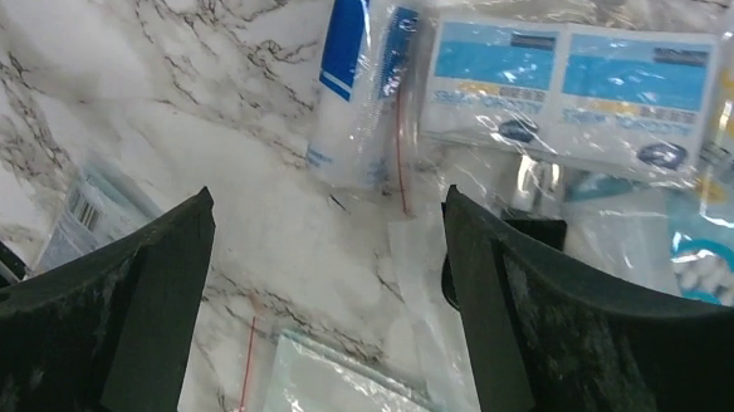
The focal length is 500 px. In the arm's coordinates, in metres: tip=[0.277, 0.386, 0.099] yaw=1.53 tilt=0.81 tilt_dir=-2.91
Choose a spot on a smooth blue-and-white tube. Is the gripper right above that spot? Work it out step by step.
Smooth blue-and-white tube: at (351, 87)
Going straight down, the gripper lands at: (370, 173)
Gap right in the picture ≈ -0.005 m
Gap up in the picture ≈ 0.036 m
Picture right, in the arm's axes = (cos(yaw), sin(yaw)) = (cos(1.53), sin(1.53)) = (0.041, 0.999)
Picture up, in the arm's axes = (-sin(yaw), cos(yaw)) = (-0.999, 0.041)
Move = gap right * picture right + gap up * picture up = -0.005 * (0.041, 0.999) + 0.036 * (-0.999, 0.041) = (-0.036, -0.004) m
Target = tip + move = (0.277, 0.386) + (-0.036, -0.004) = (0.241, 0.382) m
Distance to move = sqrt((-0.036)^2 + (-0.004)^2) = 0.036 m
Lined up (within 0.02 m)? 0.036 >= 0.02, so no
